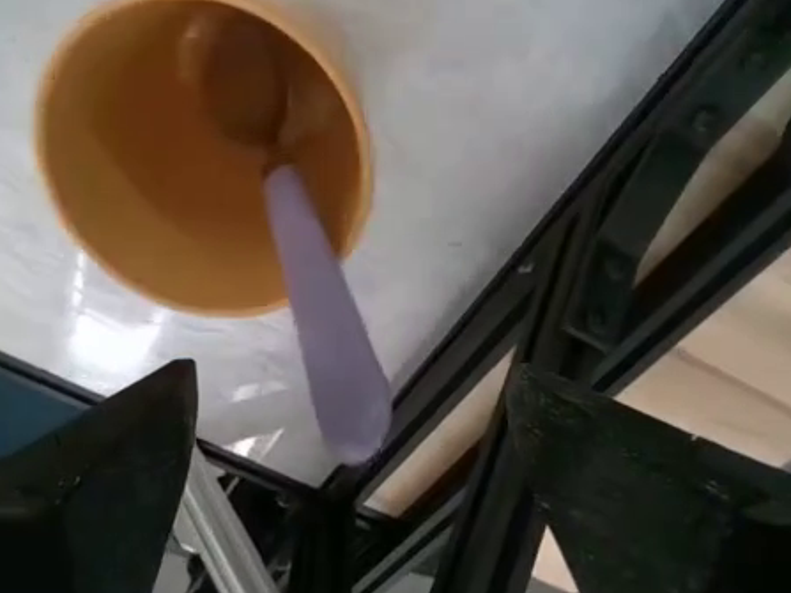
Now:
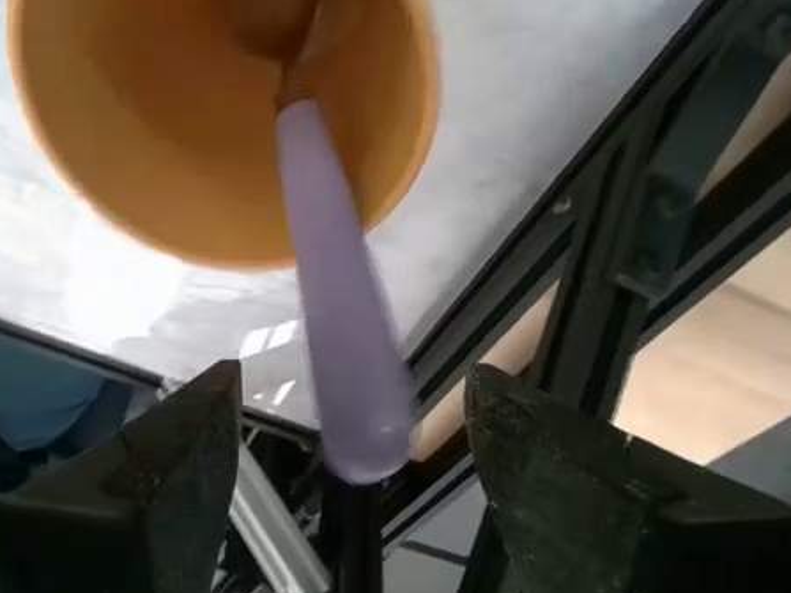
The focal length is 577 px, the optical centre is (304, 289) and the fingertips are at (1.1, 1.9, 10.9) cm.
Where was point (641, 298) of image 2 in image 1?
[593, 349]
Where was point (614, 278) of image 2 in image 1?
[567, 329]
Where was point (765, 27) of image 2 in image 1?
[692, 121]
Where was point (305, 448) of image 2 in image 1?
[282, 504]
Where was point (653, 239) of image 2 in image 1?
[602, 297]
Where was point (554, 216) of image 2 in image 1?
[519, 276]
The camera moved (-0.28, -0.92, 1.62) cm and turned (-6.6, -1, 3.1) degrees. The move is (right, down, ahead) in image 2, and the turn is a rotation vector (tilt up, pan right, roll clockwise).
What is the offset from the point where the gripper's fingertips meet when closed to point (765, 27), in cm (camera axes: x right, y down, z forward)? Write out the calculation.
Same point in image 1: (692, 121)
Lens distortion: small
Corrected for the turn = (692, 121) rotated by (6.6, 1, -3.1) degrees = (712, 21)
Disparity in x = 712 - 765 = -53 px
Pixels from centre = 712 - 304 = 408 px
Depth = (focal length · move right - pixels from centre · move ahead) / disparity = (577 · (-0.28) - 408 · 1.62) / (-53) = (-161.56 - 660.96) / (-53) = -822.52 / (-53) = 15.5 cm
Right of the camera = (x - centre x) · depth / focal length = (765 - 304) · 15.5 / 577 = 12.4 cm
Down from the camera = (y - centre y) · depth / focal length = (27 - 289) · 15.5 / 577 = -7.0 cm
Offset = (right, down, depth) - fingertips = (12.4, -7.0, 15.5) - (1.1, 1.9, 10.9) = (11.3, -8.9, 4.6) cm
Between the fingers? no
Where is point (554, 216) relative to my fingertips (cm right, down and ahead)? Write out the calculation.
Same point in image 1: (519, 276)
Lens distortion: small
Corrected for the turn = (519, 276) rotated by (6.6, 1, -3.1) degrees = (530, 197)
Disparity in x = 530 - 554 = -24 px
Pixels from centre = 530 - 304 = 226 px
Depth = (focal length · move right - pixels from centre · move ahead) / disparity = (577 · (-0.28) - 226 · 1.62) / (-24) = (-161.56 - 366.12) / (-24) = -527.68 / (-24) = 22.0 cm
Right of the camera = (x - centre x) · depth / focal length = (554 - 304) · 22.0 / 577 = 9.5 cm
Down from the camera = (y - centre y) · depth / focal length = (216 - 289) · 22.0 / 577 = -2.8 cm
Offset = (right, down, depth) - fingertips = (9.5, -2.8, 22.0) - (1.1, 1.9, 10.9) = (8.4, -4.7, 11.1) cm
Between the fingers? no
